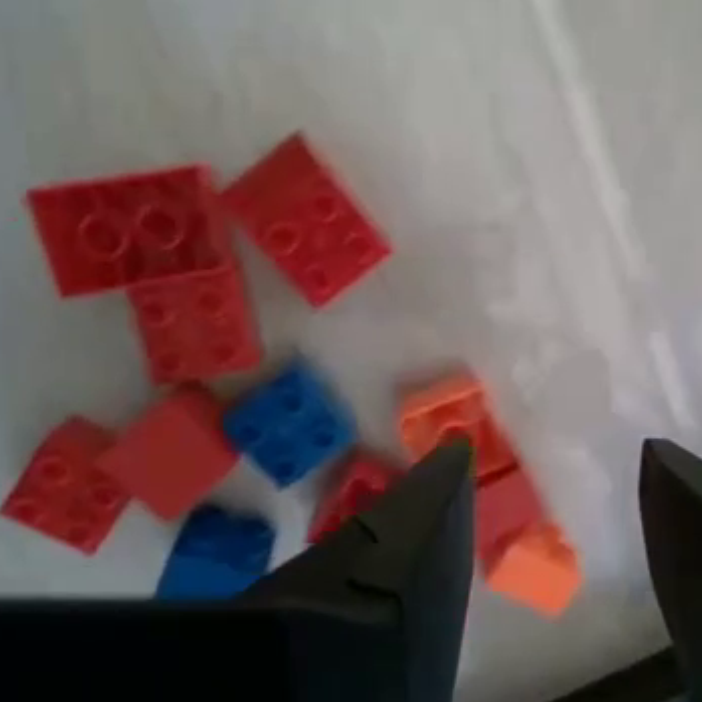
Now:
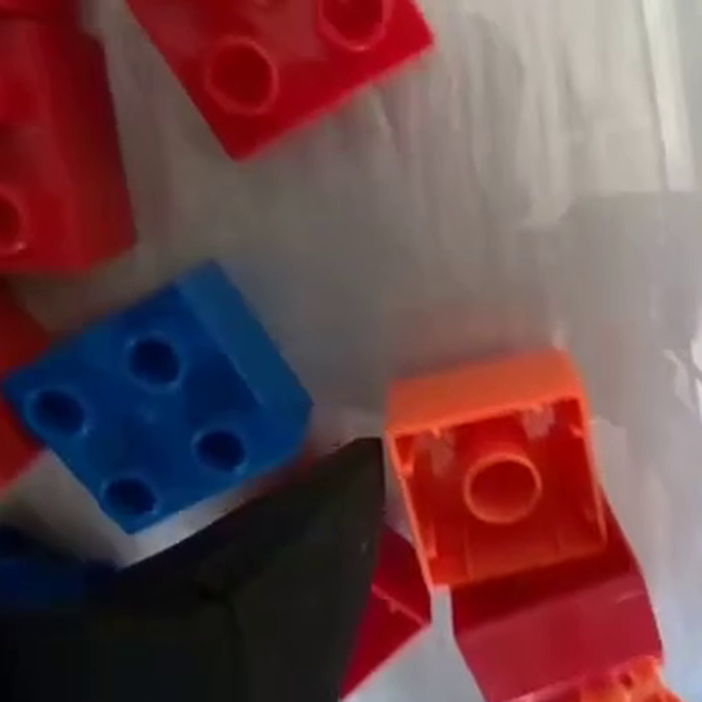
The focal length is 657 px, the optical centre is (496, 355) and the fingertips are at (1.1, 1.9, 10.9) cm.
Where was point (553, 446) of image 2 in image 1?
[475, 416]
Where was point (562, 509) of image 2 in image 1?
[484, 447]
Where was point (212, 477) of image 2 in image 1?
[319, 454]
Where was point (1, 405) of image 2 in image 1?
[223, 435]
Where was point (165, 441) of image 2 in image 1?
[297, 440]
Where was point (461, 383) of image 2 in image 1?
[428, 391]
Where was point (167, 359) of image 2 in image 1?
[295, 401]
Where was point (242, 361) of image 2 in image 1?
[326, 399]
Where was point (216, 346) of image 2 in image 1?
[316, 393]
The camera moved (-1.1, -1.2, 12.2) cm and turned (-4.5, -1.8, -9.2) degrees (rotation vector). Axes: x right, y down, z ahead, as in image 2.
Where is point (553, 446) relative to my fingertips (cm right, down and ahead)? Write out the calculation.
Same point in image 1: (475, 416)
Lens distortion: small
With the camera's turn undone = (475, 416) rotated by (4.5, 1.8, 9.2) degrees = (490, 362)
Disparity in y = 362 - 446 = -84 px
Pixels from centre = 362 - 355 = 7 px
Depth = (focal length * move down - pixels from centre * move ahead) / disparity = (657 * (-1.2) - 7 * 12.2) / (-84) = (-788.4 - 85.4) / (-84) = -873.8 / (-84) = 10.4 cm
Right of the camera = (x - centre x) * depth / focal length = (553 - 496) * 10.4 / 657 = 0.9 cm
Down from the camera = (y - centre y) * depth / focal length = (446 - 355) * 10.4 / 657 = 1.4 cm
Offset = (right, down, depth) - fingertips = (0.9, 1.4, 10.4) - (1.1, 1.9, 10.9) = (-0.2, -0.5, -0.5) cm
If I closed now, would that point be between the fingertips? yes
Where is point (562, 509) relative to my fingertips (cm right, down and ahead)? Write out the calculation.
Same point in image 1: (484, 447)
Lens distortion: small
With the camera's turn undone = (484, 447) rotated by (4.5, 1.8, 9.2) degrees = (494, 394)
Disparity in y = 394 - 509 = -115 px
Pixels from centre = 394 - 355 = 39 px
Depth = (focal length * move down - pixels from centre * move ahead) / disparity = (657 * (-1.2) - 39 * 12.2) / (-115) = (-788.4 - 475.8) / (-115) = -1264.2 / (-115) = 11.0 cm
Right of the camera = (x - centre x) * depth / focal length = (562 - 496) * 11.0 / 657 = 1.1 cm
Down from the camera = (y - centre y) * depth / focal length = (509 - 355) * 11.0 / 657 = 2.6 cm
Offset = (right, down, depth) - fingertips = (1.1, 2.6, 11.0) - (1.1, 1.9, 10.9) = (0.0, 0.7, 0.1) cm
If I closed now, would that point be between the fingertips? yes
